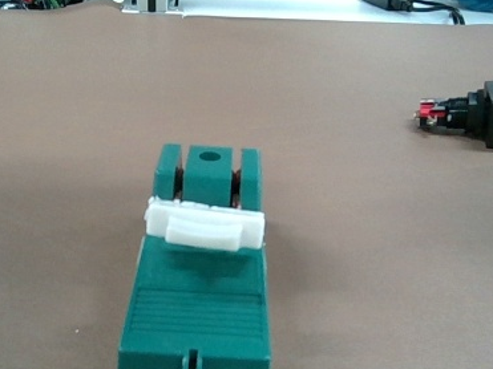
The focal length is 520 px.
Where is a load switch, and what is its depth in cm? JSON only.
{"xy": [199, 299], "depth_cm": 16.1}
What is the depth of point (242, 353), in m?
0.143
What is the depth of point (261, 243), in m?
0.170
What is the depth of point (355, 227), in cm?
25.5
